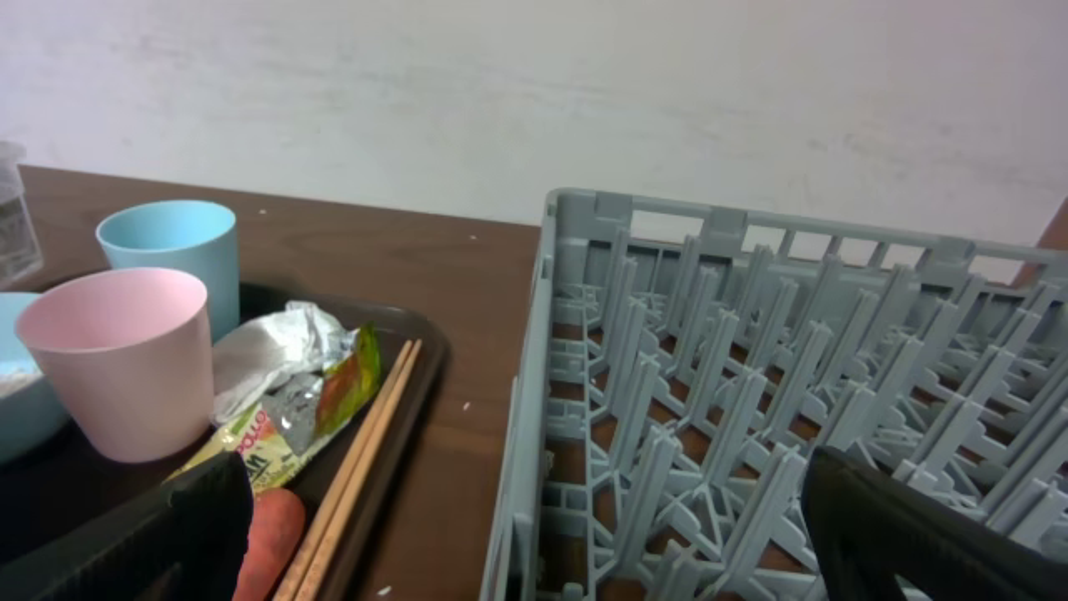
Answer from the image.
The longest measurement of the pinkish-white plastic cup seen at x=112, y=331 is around 10.0 cm.
